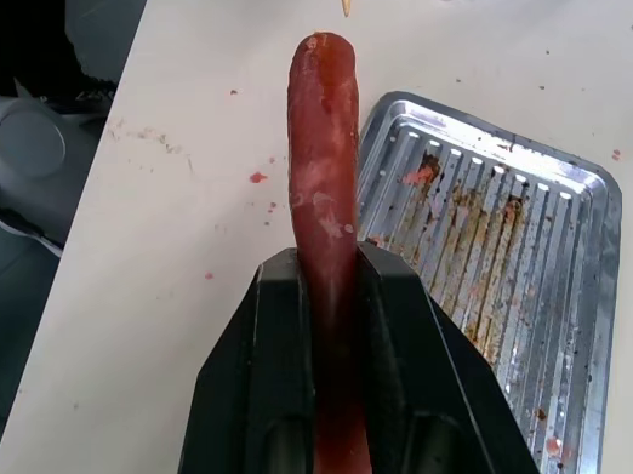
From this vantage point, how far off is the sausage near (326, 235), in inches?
3in.
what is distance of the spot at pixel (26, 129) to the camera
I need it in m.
0.37m.
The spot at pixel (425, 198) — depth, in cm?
24cm.
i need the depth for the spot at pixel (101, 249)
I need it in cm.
21cm.
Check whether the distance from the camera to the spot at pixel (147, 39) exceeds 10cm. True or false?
True.
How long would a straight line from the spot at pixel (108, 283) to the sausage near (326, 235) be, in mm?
156mm.
